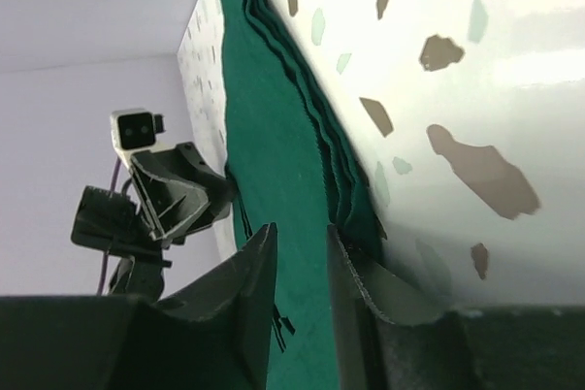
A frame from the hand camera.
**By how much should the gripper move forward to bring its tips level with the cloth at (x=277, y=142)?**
Roughly 0.062 m.

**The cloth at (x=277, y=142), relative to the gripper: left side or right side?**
Left.

